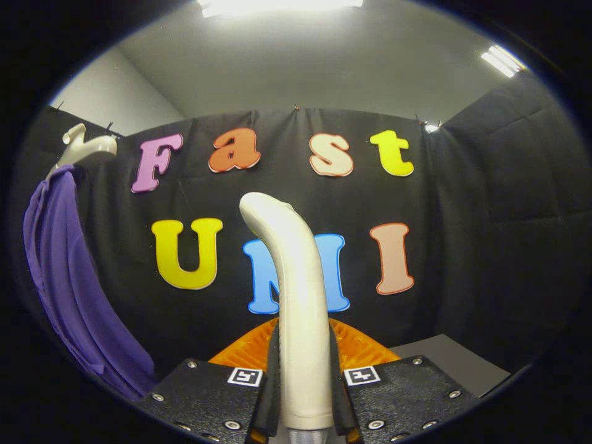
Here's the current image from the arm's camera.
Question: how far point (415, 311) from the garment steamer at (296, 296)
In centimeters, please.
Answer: 77.7 centimeters

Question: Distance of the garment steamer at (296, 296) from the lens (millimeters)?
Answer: 110 millimeters

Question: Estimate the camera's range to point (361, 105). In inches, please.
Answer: 90.5 inches

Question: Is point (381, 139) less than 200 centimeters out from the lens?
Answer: yes

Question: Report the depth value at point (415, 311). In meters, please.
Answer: 0.619 meters

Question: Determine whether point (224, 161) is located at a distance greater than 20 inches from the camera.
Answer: yes

